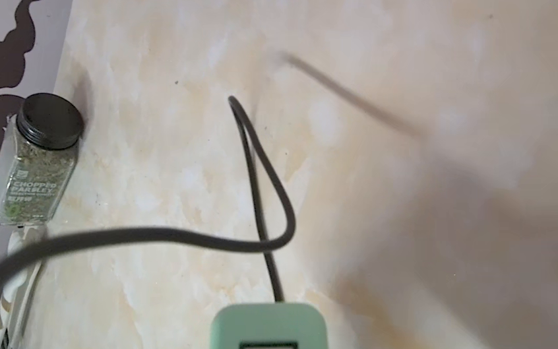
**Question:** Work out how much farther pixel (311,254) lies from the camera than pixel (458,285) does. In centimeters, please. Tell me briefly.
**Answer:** The additional distance from the camera to pixel (311,254), beyond pixel (458,285), is 3.9 cm.

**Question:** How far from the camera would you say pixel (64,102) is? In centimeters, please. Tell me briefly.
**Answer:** The range from the camera to pixel (64,102) is 33.4 cm.

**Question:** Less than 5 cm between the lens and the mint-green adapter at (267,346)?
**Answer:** no

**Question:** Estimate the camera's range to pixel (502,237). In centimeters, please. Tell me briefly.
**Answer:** In this image, the depth of pixel (502,237) is roughly 11.1 cm.

